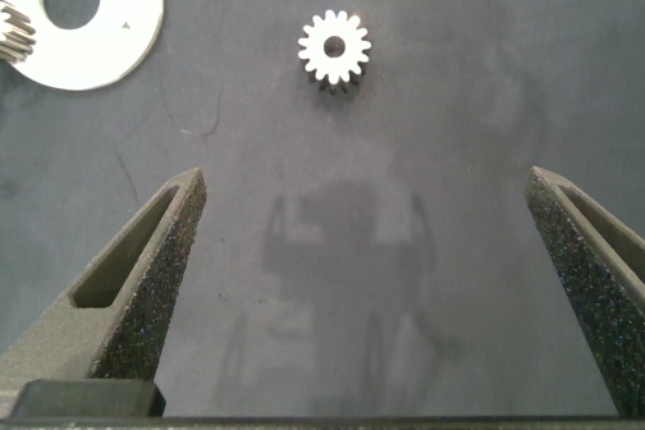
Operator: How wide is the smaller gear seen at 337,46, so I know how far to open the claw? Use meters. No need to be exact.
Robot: 0.05 meters, roughly.
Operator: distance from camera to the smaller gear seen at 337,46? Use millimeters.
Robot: Approximately 300 millimeters.
